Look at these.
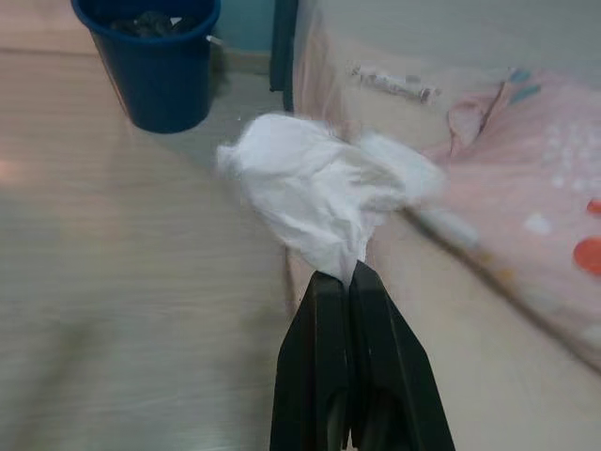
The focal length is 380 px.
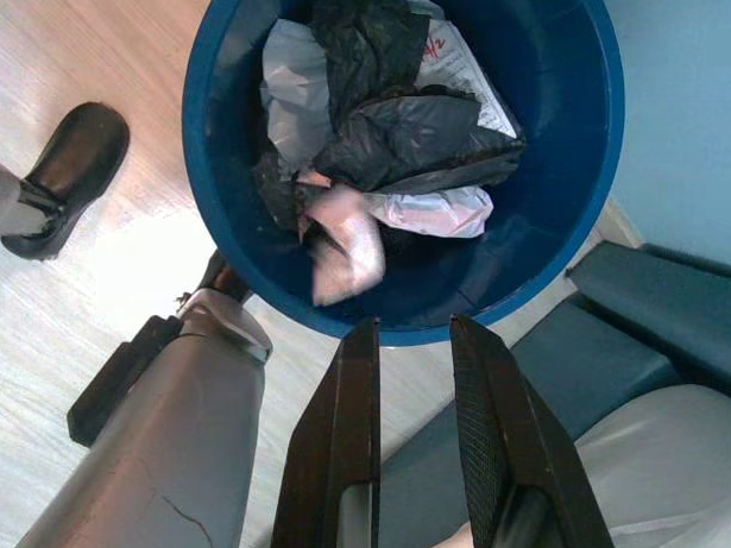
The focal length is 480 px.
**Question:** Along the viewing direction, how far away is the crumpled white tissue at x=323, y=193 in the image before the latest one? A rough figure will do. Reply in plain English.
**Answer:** Somewhere near 4 inches.

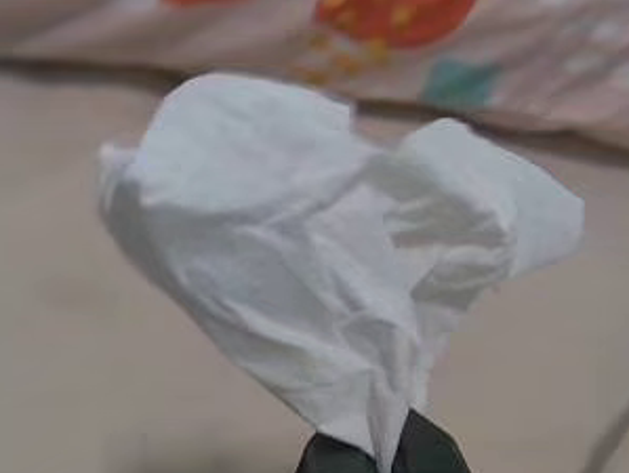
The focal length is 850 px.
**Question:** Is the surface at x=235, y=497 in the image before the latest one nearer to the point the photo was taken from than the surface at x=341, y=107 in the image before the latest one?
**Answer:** yes

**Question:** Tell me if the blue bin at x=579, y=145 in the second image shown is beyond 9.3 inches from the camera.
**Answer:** yes

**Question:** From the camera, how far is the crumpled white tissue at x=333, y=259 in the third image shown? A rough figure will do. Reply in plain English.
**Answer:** I'd say 4 inches.

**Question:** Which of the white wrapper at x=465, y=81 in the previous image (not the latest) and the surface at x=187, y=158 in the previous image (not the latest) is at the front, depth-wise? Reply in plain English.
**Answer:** It's the surface at x=187, y=158 in the previous image (not the latest).

